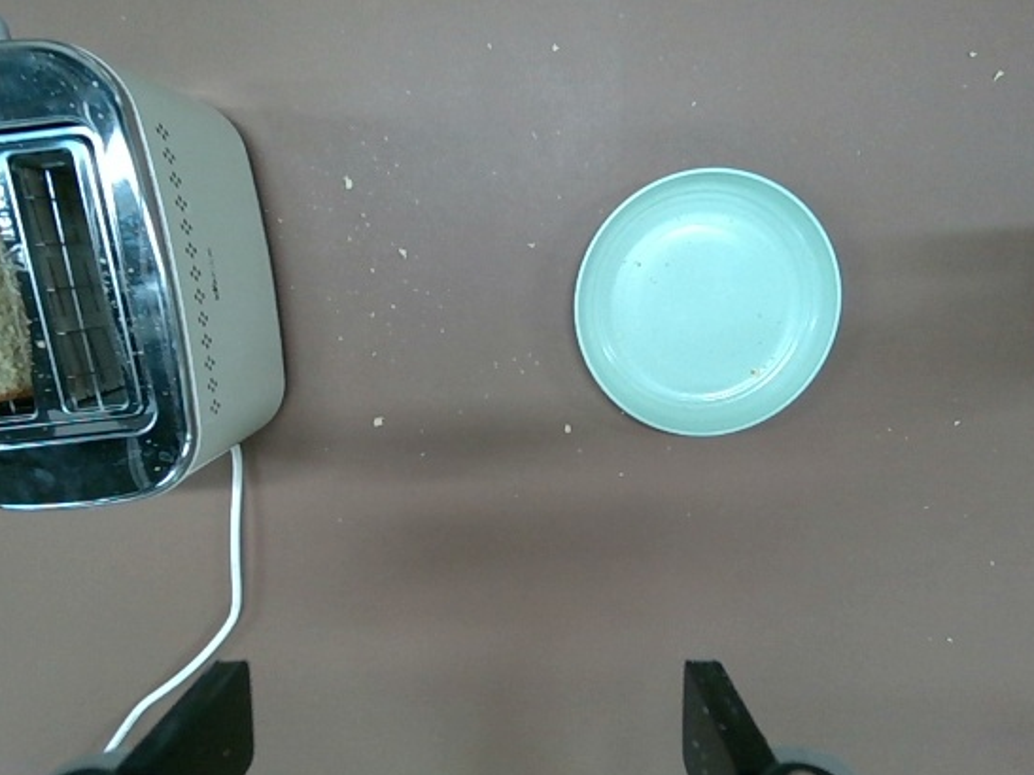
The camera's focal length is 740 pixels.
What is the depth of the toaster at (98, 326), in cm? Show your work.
Actual size: about 24.0 cm
Opposite edges: (71, 45), (115, 501)
Apparent size = sqrt((115 - 71)^2 + (501 - 45)^2) = 458 px
Distance from the camera = focal length * actual size / apparent size = 740 * 24.0 / 458 = 38.8 cm
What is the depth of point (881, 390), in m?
0.579
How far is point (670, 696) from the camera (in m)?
0.636
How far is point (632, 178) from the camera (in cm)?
54.8
